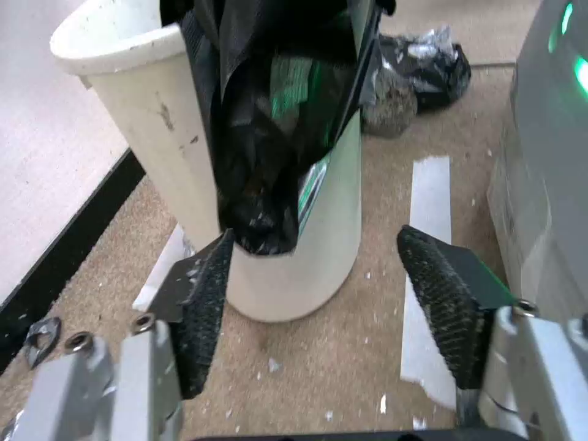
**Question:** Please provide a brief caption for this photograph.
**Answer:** Black plastic bag hanging from a bin

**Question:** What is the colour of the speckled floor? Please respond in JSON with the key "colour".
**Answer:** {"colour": "brown"}

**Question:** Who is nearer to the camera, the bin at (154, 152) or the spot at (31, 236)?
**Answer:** the bin at (154, 152)

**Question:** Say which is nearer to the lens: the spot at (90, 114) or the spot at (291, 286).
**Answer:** the spot at (291, 286)

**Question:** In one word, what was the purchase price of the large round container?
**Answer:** Unknown

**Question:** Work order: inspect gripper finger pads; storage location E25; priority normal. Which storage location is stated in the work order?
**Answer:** E25

